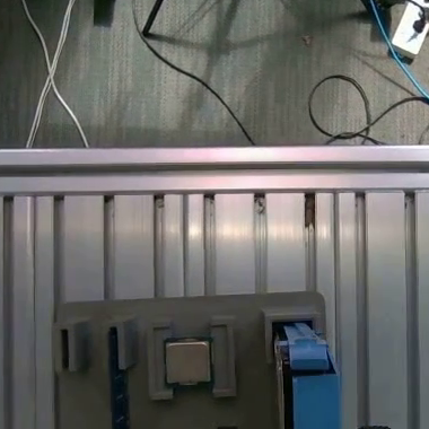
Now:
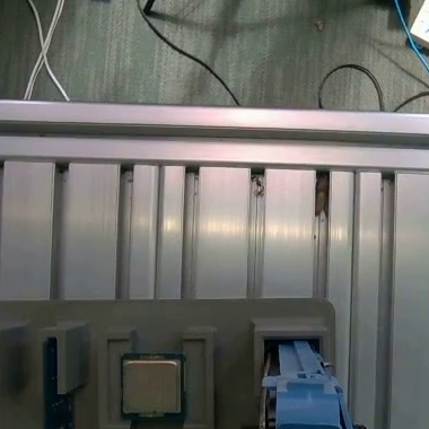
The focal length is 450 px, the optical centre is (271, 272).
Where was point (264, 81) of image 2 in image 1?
[258, 94]
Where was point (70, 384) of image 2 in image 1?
[127, 362]
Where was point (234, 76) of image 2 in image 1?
[229, 90]
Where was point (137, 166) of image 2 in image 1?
[166, 195]
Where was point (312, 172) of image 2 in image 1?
[301, 194]
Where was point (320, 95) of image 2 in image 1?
[310, 105]
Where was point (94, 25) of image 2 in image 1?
[96, 48]
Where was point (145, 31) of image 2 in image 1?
[144, 52]
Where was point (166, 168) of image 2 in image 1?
[189, 196]
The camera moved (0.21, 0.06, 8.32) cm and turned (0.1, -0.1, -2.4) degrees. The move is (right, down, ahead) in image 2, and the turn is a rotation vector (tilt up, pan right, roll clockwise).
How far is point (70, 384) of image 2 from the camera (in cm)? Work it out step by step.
In image 1: (127, 362)
Lens distortion: small
Without the rotation = (127, 362) rotated by (-0.1, 0.1, 2.4) degrees = (124, 357)
Parallax in x = 124 - 70 = 54 px
Pixels from centre = 124 - 271 = -147 px
Depth = (focal length * move right - pixels from centre * move ahead) / parallax = (450 * 0.21 - (-147) * 8.32) / 54 = (94.5 - (-1223.04)) / 54 = 1317.54 / 54 = 24.4 cm
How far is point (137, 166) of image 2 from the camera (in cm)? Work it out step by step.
In image 1: (166, 195)
Lens distortion: small
Without the rotation = (166, 195) rotated by (-0.1, 0.1, 2.4) degrees = (170, 192)
Parallax in x = 170 - 137 = 33 px
Pixels from centre = 170 - 271 = -101 px
Depth = (focal length * move right - pixels from centre * move ahead) / parallax = (450 * 0.21 - (-101) * 8.32) / 33 = (94.5 - (-840.32)) / 33 = 934.82 / 33 = 28.3 cm
